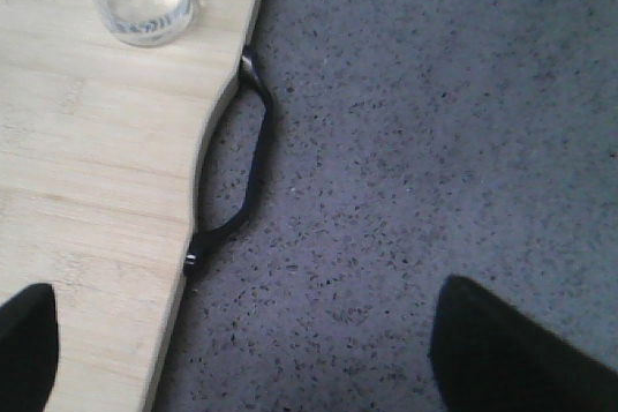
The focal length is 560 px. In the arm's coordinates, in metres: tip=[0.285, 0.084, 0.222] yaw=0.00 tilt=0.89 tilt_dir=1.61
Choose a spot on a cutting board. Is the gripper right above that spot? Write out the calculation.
Cutting board: pixel (43, 141)
Where the gripper would land: (274, 399)
Offset right in the picture: about -0.094 m
Offset up in the picture: about 0.104 m
Picture right, in the arm's axes = (cos(yaw), sin(yaw)) = (cos(0.00), sin(0.00)) = (1.000, 0.000)
Picture up, in the arm's axes = (-sin(yaw), cos(yaw)) = (0.000, 1.000)
Move = offset right * picture right + offset up * picture up = -0.094 * (1.000, 0.000) + 0.104 * (0.000, 1.000) = (-0.094, 0.104) m
Goal = tip + move = (0.285, 0.084) + (-0.094, 0.104) = (0.191, 0.188) m
Length of the move = sqrt((-0.094)^2 + 0.104^2) = 0.140 m
Lined up (within 0.02 m)? 0.140 >= 0.02, so no
